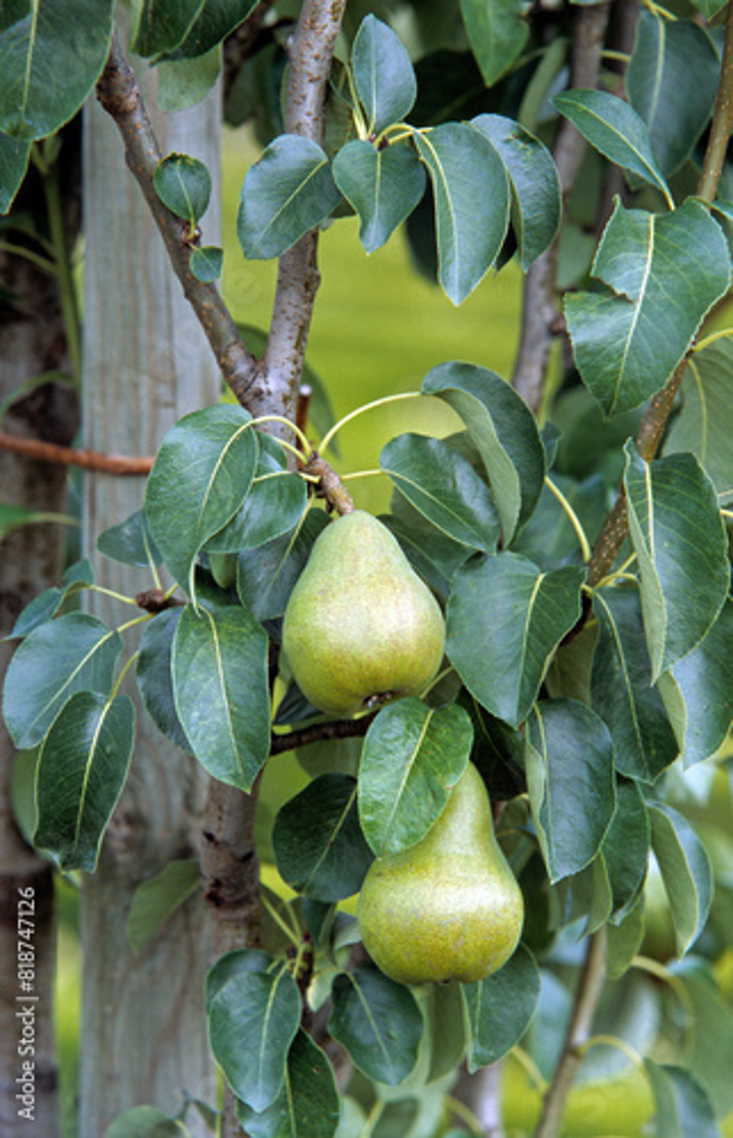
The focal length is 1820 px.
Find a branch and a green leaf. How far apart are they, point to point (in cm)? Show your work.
Branch: at (171, 226), depth ≈ 79.1 cm
Green leaf: at (629, 686), depth ≈ 79.3 cm
Gap across the image ≈ 28.3 cm
Depth gap = 79.3 - 79.1 = 0.2 cm
Total distance = √(gap across the image² + depth gap²) = √(28.3² + 0.2²) = 28.3 cm
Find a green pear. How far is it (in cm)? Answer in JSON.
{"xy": [445, 897], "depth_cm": 74.7}
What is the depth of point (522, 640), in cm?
75.8
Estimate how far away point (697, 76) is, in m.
0.973
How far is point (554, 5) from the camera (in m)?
1.130
